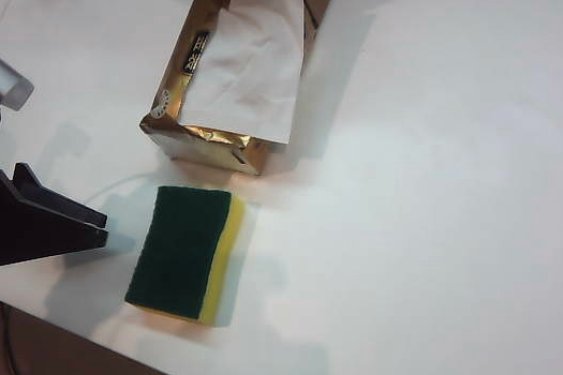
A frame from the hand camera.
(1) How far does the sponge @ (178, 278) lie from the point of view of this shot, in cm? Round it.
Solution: 38 centimeters
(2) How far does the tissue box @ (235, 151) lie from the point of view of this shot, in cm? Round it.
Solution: 37 centimeters
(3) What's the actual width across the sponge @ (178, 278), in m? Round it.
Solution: 0.07 meters
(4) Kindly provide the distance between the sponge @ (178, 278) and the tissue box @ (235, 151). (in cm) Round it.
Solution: 11 centimeters
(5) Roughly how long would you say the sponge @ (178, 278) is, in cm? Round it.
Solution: 10 centimeters
